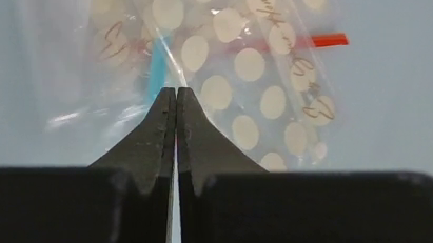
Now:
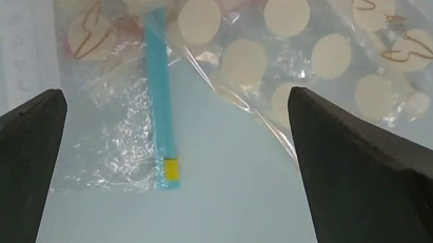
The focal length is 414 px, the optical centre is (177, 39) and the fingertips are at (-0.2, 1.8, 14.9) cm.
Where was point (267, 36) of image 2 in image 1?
[234, 77]
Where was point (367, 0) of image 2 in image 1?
[299, 68]
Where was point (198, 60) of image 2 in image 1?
[188, 82]
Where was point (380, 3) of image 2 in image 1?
[307, 72]
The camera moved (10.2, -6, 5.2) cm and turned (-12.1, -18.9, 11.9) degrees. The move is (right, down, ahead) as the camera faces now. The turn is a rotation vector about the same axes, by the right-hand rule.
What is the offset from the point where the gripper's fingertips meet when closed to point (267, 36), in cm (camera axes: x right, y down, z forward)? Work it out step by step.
Match in image 1: (234, 77)
Lens distortion: small
With the camera's turn undone = (234, 77) rotated by (12.1, 18.9, -11.9) degrees = (384, -41)
Parallax in x = 384 - 267 = 117 px
Pixels from centre = 384 - 177 = 207 px
Depth = (focal length * move right - pixels from centre * move ahead) / parallax = (414 * 10.2 - 207 * 5.2) / 117 = (4222.8 - 1076.4) / 117 = 3146.4 / 117 = 26.9 cm
Right of the camera = (x - centre x) * depth / focal length = (267 - 177) * 26.9 / 414 = 5.8 cm
Down from the camera = (y - centre y) * depth / focal length = (36 - 39) * 26.9 / 414 = -0.2 cm
From the fingertips = (right, down, depth) - fingertips = (5.8, -0.2, 26.9) - (-0.2, 1.8, 14.9) = (6.0, -2.0, 12.0) cm
Between the fingers? no
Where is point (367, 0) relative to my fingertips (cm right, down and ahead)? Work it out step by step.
Match in image 1: (299, 68)
Lens distortion: small
With the camera's turn undone = (299, 68) rotated by (12.1, 18.9, -11.9) degrees = (468, -70)
Parallax in x = 468 - 367 = 101 px
Pixels from centre = 468 - 177 = 291 px
Depth = (focal length * move right - pixels from centre * move ahead) / parallax = (414 * 10.2 - 291 * 5.2) / 101 = (4222.8 - 1513.2) / 101 = 2709.6 / 101 = 26.8 cm
Right of the camera = (x - centre x) * depth / focal length = (367 - 177) * 26.8 / 414 = 12.3 cm
Down from the camera = (y - centre y) * depth / focal length = (0 - 39) * 26.8 / 414 = -2.5 cm
From the fingertips = (right, down, depth) - fingertips = (12.3, -2.5, 26.8) - (-0.2, 1.8, 14.9) = (12.5, -4.3, 11.9) cm
Between the fingers? no
